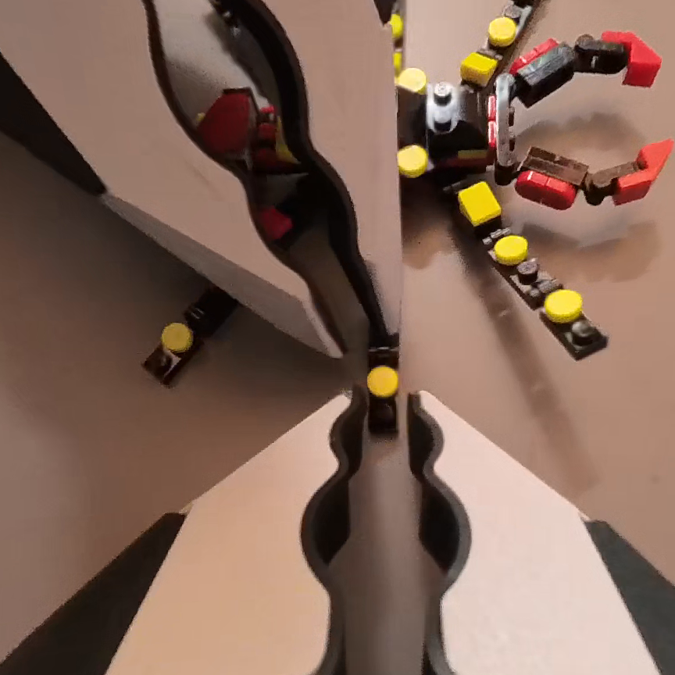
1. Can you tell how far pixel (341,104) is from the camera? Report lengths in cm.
13.5 centimeters
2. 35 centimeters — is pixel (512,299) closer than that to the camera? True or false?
true
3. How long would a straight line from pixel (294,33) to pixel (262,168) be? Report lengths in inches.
2.6 inches
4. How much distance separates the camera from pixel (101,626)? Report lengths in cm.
7.4 centimeters
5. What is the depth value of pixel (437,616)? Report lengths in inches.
2.9 inches
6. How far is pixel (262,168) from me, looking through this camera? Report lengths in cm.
19.2 centimeters
